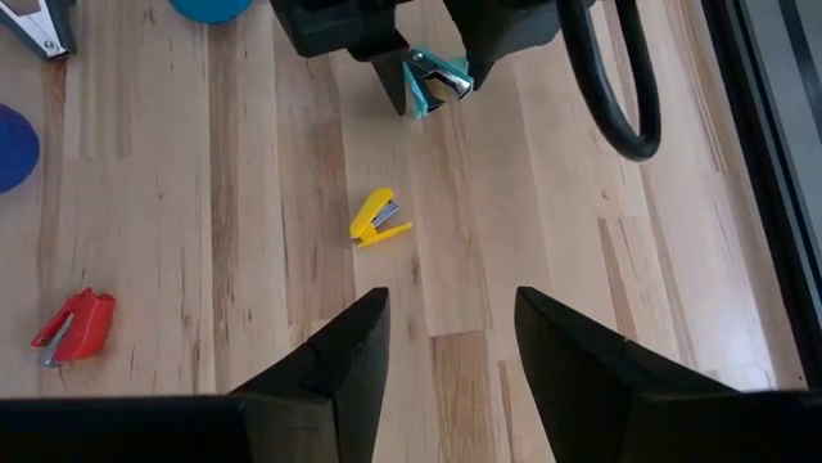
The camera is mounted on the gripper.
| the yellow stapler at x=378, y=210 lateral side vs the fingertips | left |
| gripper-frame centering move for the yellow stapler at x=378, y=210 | 3.7 cm to the left; 2.5 cm down |
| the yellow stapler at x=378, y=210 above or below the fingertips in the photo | above |
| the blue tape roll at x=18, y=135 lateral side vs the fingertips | left |
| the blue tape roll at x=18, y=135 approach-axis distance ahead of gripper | 15.7 cm |
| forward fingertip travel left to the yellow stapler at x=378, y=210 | 16.0 cm |
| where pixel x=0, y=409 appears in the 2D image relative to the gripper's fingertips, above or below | below |
